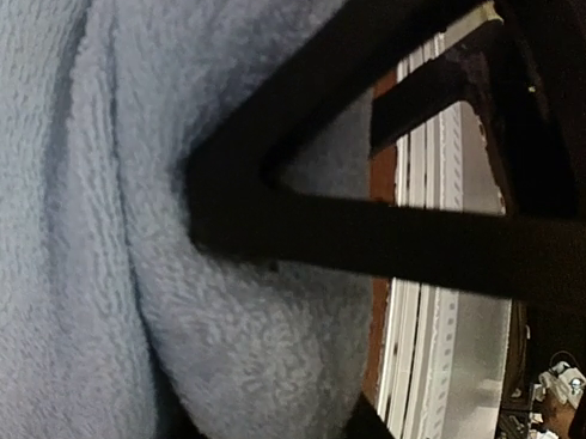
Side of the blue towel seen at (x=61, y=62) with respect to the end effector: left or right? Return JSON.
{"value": "left"}
